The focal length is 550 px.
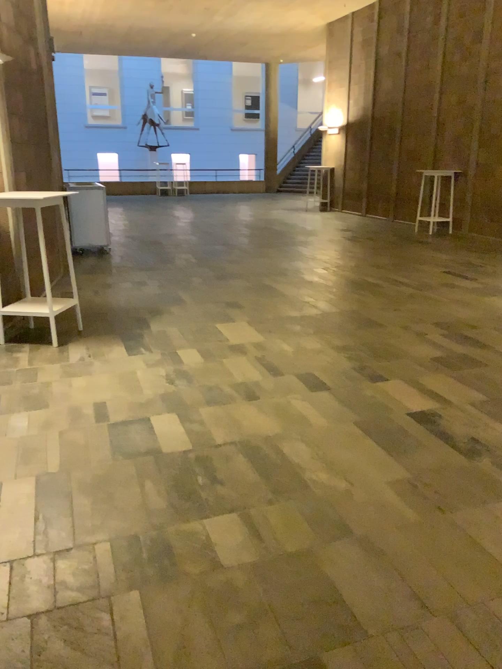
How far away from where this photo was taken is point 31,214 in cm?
461

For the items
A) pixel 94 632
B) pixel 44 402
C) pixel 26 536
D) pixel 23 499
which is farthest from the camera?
pixel 44 402

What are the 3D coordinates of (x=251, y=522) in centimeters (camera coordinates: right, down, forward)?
(0, 83, 234)

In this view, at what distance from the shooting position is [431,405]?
136 inches

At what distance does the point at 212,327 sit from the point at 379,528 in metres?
2.82

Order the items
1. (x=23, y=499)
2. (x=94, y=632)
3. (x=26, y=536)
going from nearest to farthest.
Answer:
(x=94, y=632) → (x=26, y=536) → (x=23, y=499)

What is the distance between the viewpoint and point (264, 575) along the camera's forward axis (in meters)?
2.06

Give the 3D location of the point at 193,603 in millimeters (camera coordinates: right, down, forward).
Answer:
(-196, 961, 1926)

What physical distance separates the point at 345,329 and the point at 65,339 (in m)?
2.36

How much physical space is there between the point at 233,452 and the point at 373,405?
1.03 m

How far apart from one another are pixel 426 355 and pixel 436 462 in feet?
5.25

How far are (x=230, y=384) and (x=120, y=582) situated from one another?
1.84 meters

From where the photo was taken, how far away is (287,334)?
468 cm

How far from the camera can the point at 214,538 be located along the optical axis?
7.35ft

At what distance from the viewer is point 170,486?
8.50 ft

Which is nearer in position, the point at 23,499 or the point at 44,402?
the point at 23,499

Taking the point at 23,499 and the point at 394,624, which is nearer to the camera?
the point at 394,624

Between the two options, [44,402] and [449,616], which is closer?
[449,616]

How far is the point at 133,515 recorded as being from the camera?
2.38m

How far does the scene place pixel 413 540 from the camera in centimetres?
223

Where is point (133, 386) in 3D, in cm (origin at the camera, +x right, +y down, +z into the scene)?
(-77, 40, 368)

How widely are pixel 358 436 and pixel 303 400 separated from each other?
1.76 ft

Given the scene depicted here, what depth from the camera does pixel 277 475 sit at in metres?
2.68
